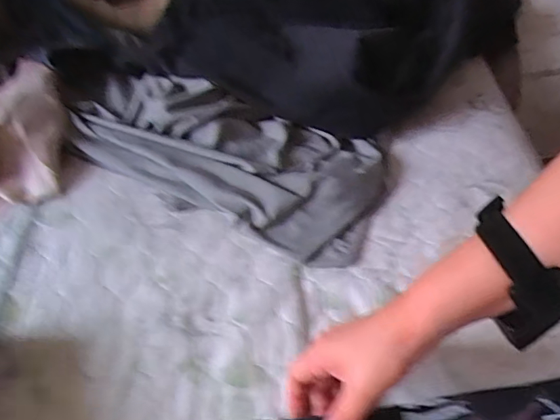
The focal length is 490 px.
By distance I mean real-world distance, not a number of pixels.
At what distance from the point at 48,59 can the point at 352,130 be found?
38.5 centimetres

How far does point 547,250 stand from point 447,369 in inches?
7.06

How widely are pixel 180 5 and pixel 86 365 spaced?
484 mm

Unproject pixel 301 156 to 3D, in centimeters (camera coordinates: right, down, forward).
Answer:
(2.5, -6.2, 56.2)

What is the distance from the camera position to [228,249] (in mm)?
508

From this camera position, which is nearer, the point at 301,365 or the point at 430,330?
the point at 430,330

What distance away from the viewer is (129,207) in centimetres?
53.7

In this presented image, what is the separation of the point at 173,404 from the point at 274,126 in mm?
328

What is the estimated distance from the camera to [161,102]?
1.845 feet

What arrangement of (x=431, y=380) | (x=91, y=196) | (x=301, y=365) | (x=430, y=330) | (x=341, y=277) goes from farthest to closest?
(x=91, y=196), (x=341, y=277), (x=431, y=380), (x=301, y=365), (x=430, y=330)

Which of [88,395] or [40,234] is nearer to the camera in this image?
[88,395]

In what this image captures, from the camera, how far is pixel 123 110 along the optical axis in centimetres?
61.9

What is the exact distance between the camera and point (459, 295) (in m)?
0.327

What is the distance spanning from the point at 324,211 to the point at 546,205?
0.248m

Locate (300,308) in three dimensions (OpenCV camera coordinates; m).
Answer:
(0.020, 0.094, 0.469)

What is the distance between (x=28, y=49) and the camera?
686 millimetres

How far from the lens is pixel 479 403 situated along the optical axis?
39.7 cm

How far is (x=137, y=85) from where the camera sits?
24.31 inches

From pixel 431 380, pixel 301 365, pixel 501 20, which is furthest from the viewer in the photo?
pixel 501 20

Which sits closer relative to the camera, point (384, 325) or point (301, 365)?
point (384, 325)

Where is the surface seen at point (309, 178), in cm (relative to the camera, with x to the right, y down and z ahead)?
(3.2, -3.4, 53.1)

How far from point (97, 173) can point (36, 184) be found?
0.065 m

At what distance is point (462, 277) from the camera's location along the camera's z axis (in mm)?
328
